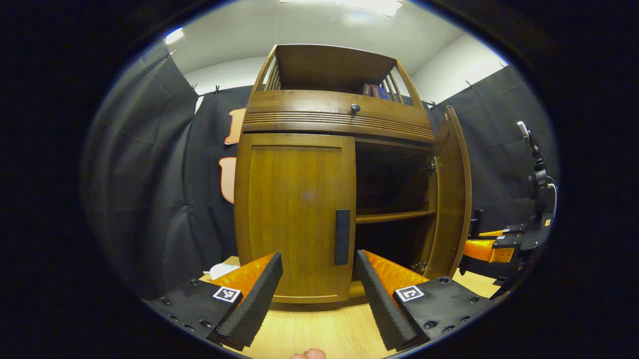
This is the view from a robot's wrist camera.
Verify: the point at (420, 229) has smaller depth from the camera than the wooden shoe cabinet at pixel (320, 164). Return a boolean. False
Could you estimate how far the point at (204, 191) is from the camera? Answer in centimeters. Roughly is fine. 89
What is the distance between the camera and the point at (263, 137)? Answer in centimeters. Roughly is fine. 35
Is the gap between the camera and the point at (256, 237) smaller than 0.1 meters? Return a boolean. False
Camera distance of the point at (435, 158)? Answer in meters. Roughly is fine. 0.39
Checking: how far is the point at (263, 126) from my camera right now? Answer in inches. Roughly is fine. 14
